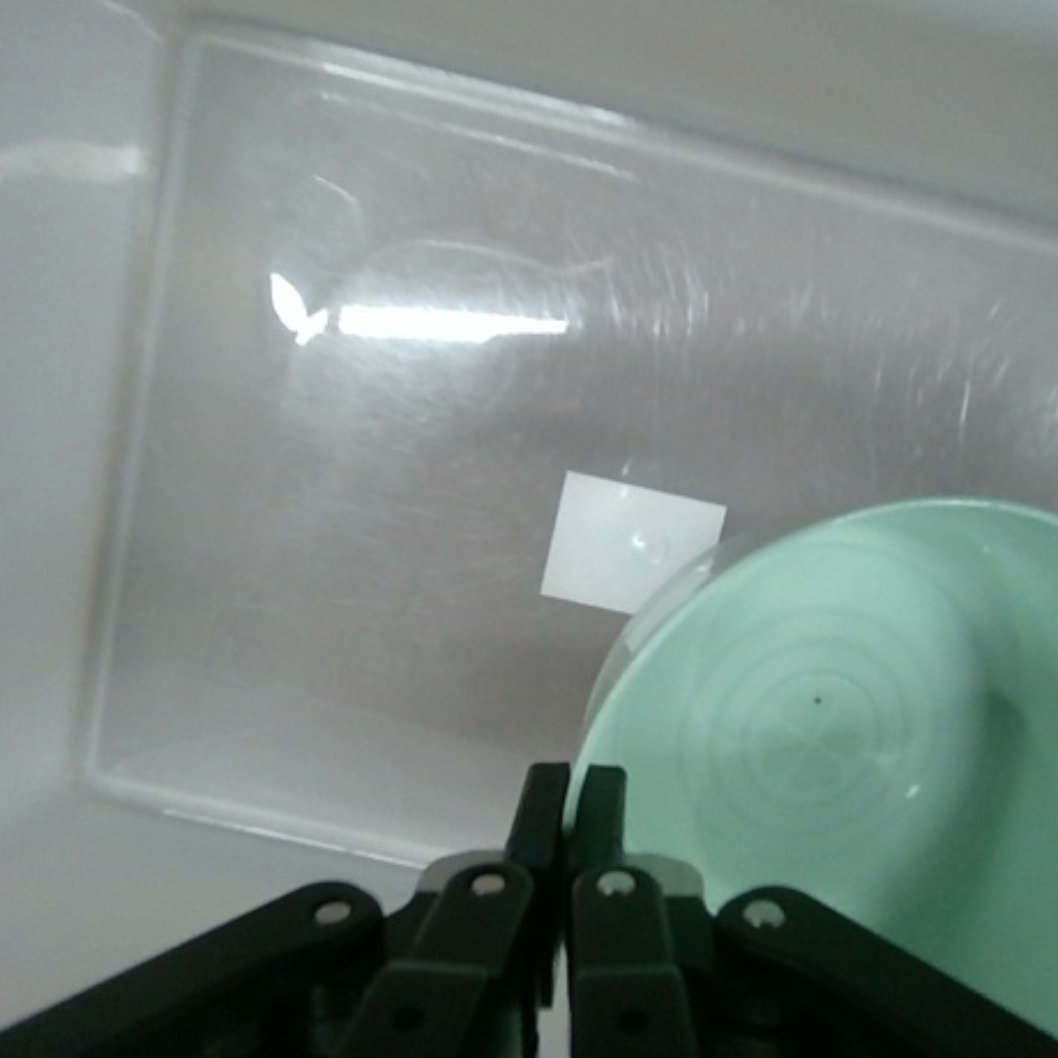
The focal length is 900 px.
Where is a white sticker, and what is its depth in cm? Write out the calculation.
Location: (625, 538)
Edge pixels: (618, 612), (646, 488)
Size in the image = √((646 − 618)² + (612 − 488)²) = 127 px
True size ≈ 3.6 cm
Depth = focal length × true size ÷ size in the image = 900 × 3.6 ÷ 127 = 25.5 cm
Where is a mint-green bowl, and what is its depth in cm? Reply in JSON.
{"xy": [927, 713], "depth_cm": 20.3}
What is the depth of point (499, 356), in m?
0.239
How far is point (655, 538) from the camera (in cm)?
24.8
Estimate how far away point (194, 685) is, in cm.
25.4
